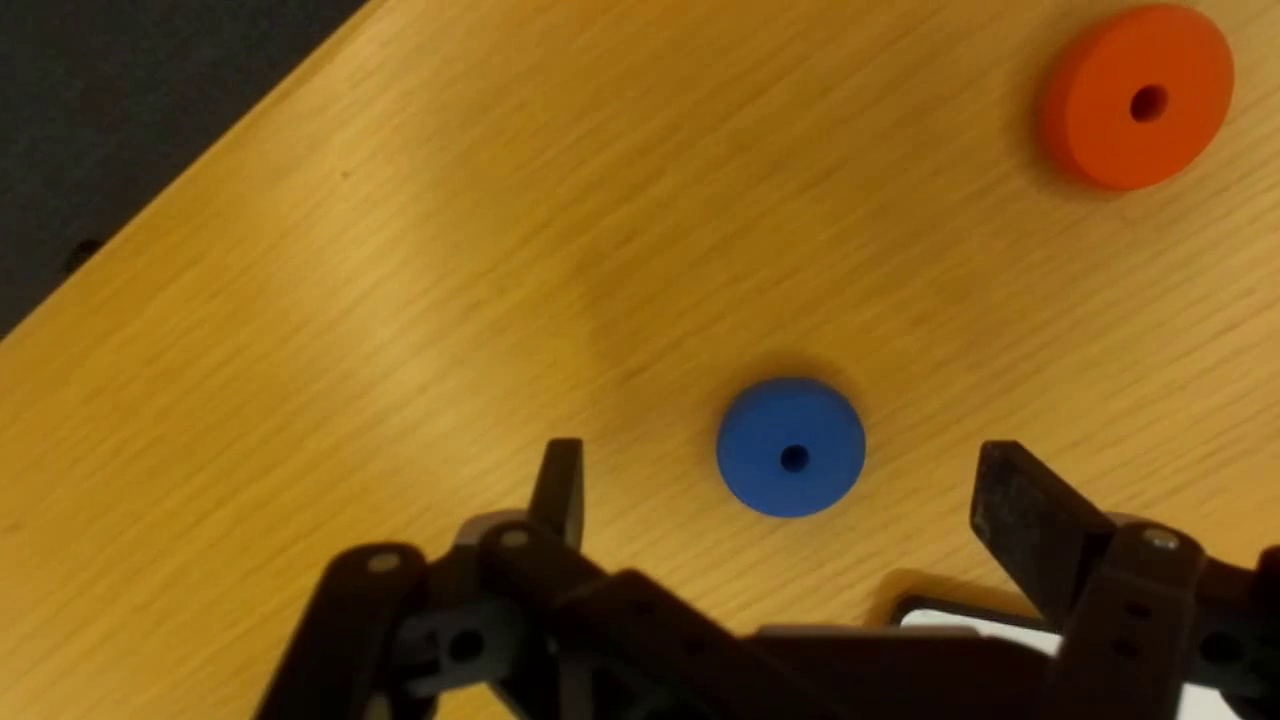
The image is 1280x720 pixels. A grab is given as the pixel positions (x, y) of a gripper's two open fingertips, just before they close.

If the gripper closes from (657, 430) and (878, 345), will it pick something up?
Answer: No

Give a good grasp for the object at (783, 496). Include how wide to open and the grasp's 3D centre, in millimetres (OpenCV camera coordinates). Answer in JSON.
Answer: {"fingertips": [[683, 483], [897, 400]], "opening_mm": 61, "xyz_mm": [39, 21, 195]}

